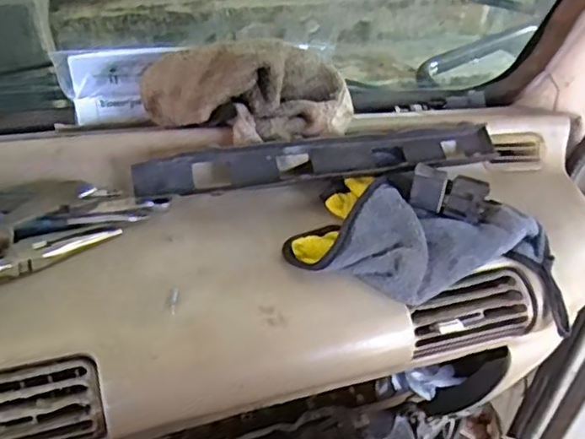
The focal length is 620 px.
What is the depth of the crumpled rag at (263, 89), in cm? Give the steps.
Edges: (142, 102), (345, 82)
Real span ≈ 17.1 cm
Span in the image = √((345 − 142)² + (102 − 82)²) = 204 px
Distance from the camera = focal length × real span / span in the image = 620 × 17.1 / 204 = 52.0 cm
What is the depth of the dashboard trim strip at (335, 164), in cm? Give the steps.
Edges: (131, 181), (490, 141)
Real span ≈ 30.3 cm
Span in the image = √((490 − 131)² + (181 − 141)²) = 361 px
Distance from the camera = focal length × real span / span in the image = 620 × 30.3 / 361 = 52.0 cm
